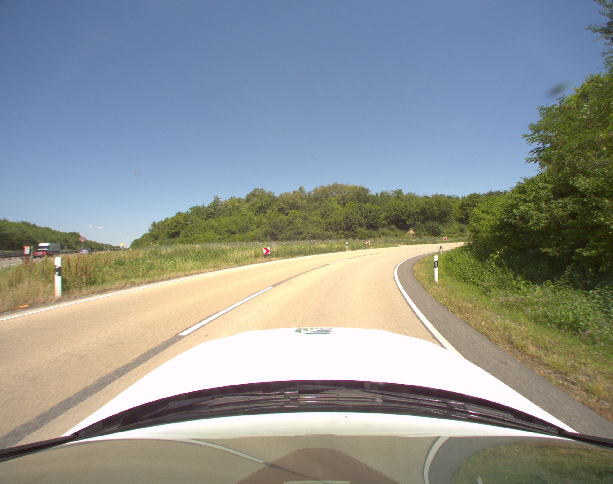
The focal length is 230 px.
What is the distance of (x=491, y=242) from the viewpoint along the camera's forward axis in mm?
11493

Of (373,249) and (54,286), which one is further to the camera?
(373,249)

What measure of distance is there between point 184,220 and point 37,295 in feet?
272

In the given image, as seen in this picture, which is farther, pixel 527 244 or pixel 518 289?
pixel 527 244

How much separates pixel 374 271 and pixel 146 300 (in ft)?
29.8

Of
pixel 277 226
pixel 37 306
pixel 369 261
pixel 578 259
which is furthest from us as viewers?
pixel 277 226

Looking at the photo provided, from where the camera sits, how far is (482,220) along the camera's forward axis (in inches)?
488

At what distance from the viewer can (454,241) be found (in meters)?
41.8

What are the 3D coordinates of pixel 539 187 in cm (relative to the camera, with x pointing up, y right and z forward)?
(177, 775, 777)

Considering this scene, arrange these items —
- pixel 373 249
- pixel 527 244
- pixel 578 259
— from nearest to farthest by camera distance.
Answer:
pixel 578 259, pixel 527 244, pixel 373 249

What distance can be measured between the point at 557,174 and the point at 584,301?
4262mm

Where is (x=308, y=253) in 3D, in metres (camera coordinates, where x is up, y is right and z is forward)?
(-1.21, -0.25, 22.03)

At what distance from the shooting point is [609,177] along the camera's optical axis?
17.9 ft

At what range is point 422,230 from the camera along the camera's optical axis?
212ft

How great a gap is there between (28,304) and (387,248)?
31992mm

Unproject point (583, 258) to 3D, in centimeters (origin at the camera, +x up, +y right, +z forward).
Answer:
(-45, 696, 586)

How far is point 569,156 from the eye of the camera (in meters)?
6.63

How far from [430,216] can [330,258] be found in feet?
197

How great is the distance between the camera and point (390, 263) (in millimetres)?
15006

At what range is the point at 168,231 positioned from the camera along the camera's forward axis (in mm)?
77487

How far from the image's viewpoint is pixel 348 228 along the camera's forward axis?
67.3 metres

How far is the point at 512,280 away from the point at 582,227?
210 centimetres

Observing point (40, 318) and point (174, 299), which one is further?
point (174, 299)
